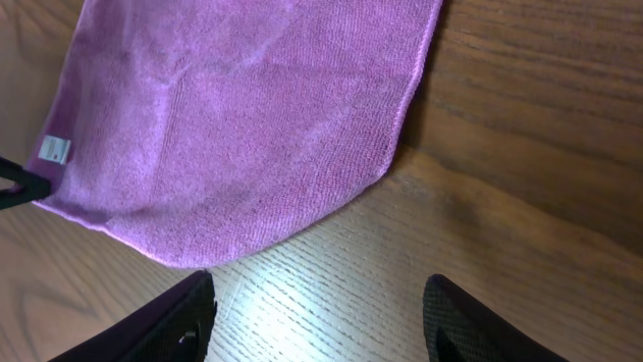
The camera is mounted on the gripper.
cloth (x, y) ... (238, 130)
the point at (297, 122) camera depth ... 8 inches
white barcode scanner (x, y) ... not found
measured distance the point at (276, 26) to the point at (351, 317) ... 7 inches
